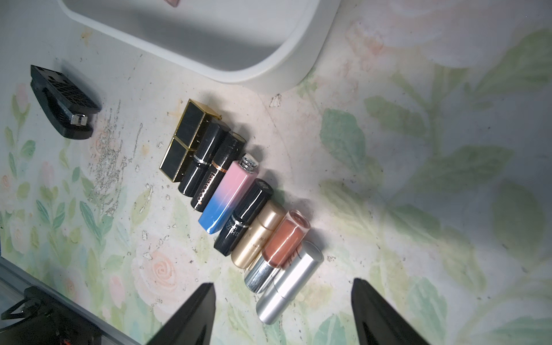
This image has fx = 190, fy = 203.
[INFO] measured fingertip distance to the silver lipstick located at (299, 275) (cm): 7
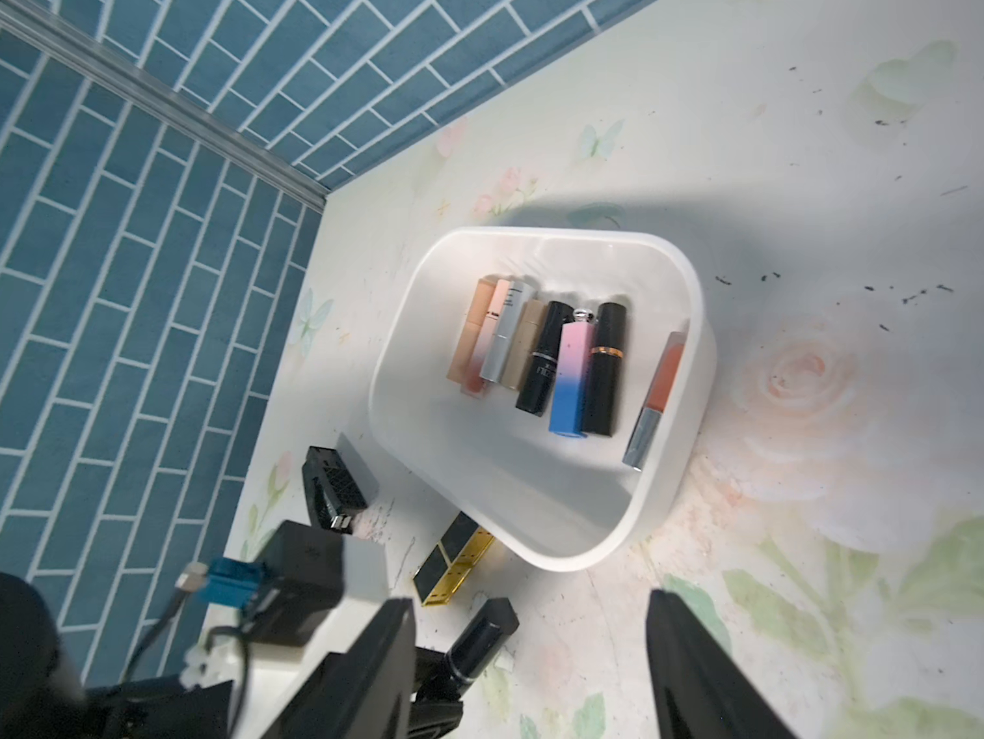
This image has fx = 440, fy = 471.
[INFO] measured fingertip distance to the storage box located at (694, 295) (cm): 15
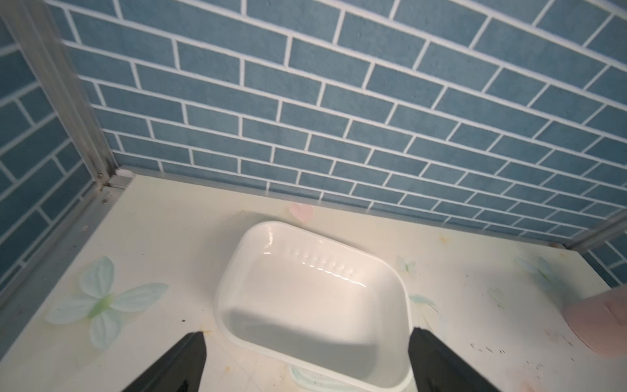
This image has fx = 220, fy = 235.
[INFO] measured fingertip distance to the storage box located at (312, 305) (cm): 26
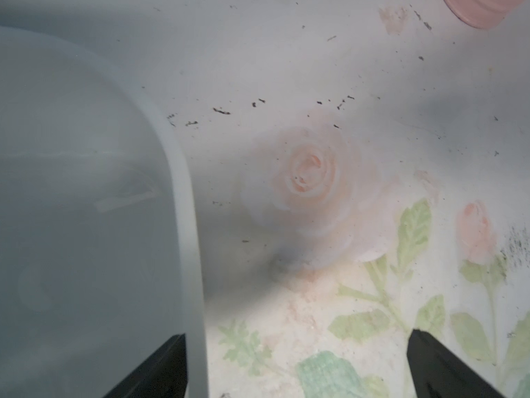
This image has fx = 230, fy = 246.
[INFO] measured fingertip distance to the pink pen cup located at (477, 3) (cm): 28
